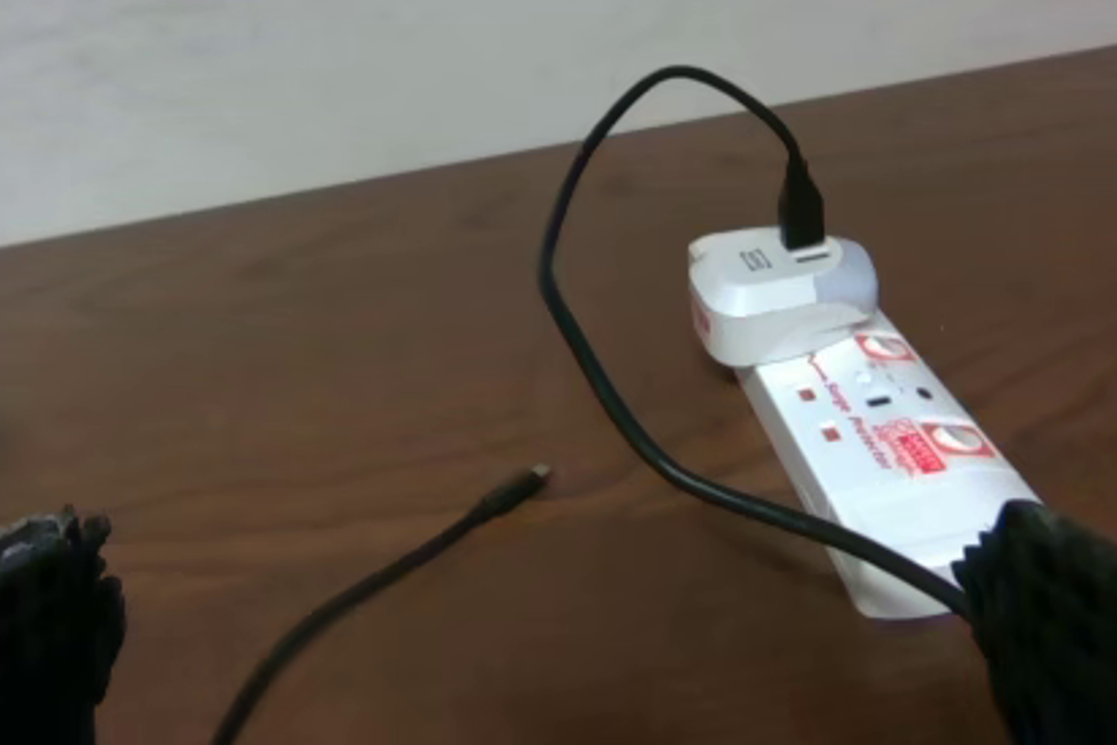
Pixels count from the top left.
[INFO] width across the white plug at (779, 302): 6.9 centimetres
